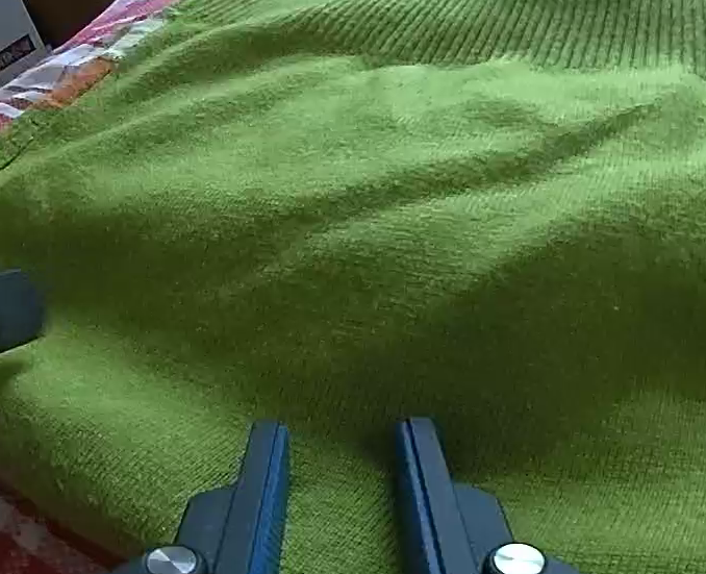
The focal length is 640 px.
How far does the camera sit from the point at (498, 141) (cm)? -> about 17.5 cm
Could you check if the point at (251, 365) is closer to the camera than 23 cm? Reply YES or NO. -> YES
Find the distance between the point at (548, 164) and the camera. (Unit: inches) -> about 6.5 in
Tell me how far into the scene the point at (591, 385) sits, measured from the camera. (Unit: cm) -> about 11.7 cm
